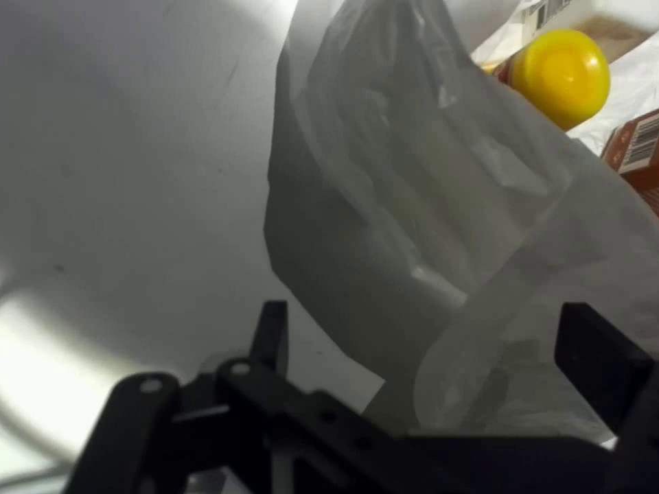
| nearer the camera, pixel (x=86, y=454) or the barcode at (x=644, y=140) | Pixel (x=86, y=454). |
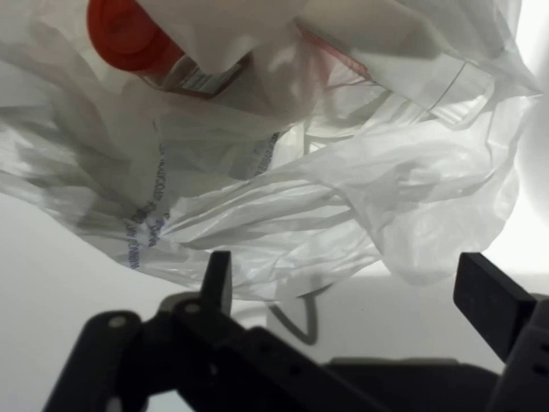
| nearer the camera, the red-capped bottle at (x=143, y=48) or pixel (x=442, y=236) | The red-capped bottle at (x=143, y=48). |
